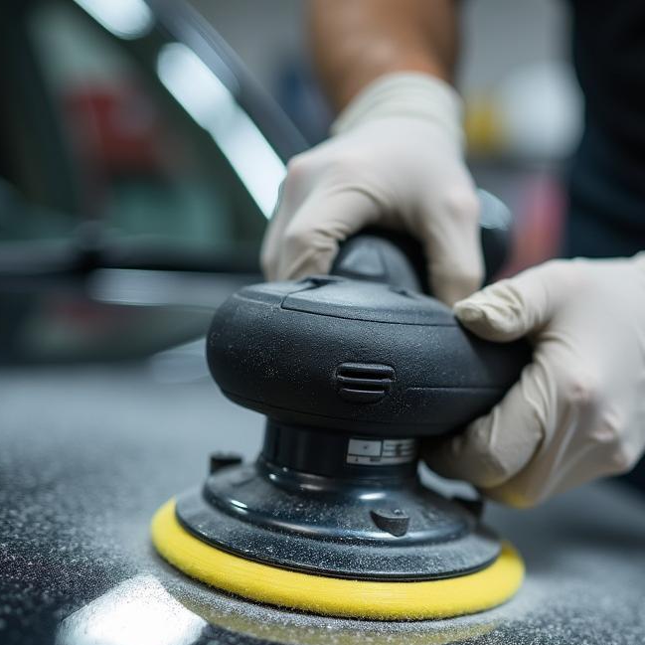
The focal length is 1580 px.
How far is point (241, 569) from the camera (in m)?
0.589
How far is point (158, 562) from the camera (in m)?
0.602
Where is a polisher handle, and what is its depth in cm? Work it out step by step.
Position in the image: (363, 345)
Edge pixels: (207, 357), (524, 342)
Size in pixels = √((524 - 207)² + (357 - 342)²) = 317 px
Real size ≈ 12.3 cm
Distance = focal length × real size / size in pixels = 1580 × 12.3 / 317 = 61.3 cm
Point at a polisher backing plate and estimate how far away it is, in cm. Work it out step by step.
Position in the image: (331, 587)
Edge pixels: (160, 554), (511, 596)
Size in pixels = √((511 - 160)² + (596 - 554)²) = 354 px
Real size ≈ 13.3 cm
Distance = focal length × real size / size in pixels = 1580 × 13.3 / 354 = 59.4 cm
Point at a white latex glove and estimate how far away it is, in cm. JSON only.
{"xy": [604, 361], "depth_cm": 69.4}
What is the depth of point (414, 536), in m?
0.618
